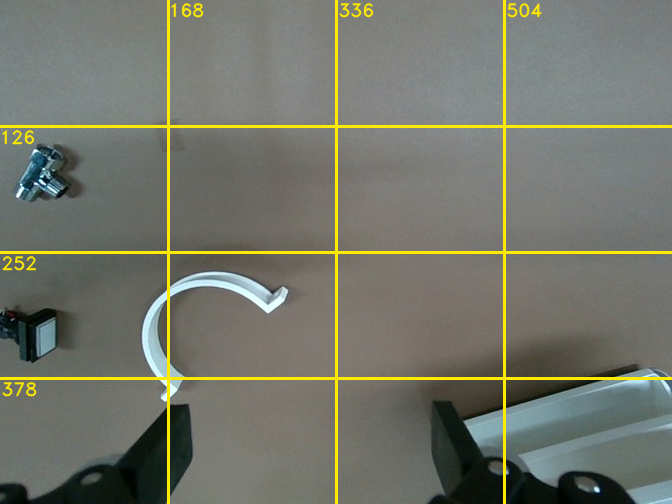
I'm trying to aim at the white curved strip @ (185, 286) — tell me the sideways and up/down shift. left: 152 mm; up: 7 mm
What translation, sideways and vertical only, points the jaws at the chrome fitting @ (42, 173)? left: 275 mm; up: 122 mm
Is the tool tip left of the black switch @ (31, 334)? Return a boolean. false
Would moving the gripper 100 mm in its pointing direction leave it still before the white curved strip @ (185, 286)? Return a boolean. true
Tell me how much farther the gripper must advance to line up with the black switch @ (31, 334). 258 mm
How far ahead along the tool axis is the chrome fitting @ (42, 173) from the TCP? 233 mm
